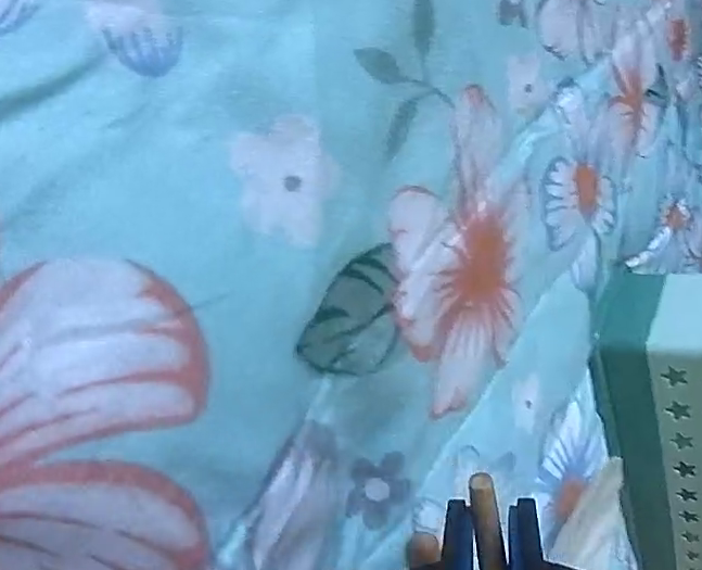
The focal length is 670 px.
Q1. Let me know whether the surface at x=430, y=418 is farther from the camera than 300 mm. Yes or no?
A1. no

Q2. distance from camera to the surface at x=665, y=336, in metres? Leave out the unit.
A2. 0.219

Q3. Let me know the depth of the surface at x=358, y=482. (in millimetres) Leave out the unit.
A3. 115

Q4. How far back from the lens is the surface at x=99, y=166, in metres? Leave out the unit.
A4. 0.071

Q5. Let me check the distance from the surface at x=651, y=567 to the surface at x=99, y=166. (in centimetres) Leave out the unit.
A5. 33.5

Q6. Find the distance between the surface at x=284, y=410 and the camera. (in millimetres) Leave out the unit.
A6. 95

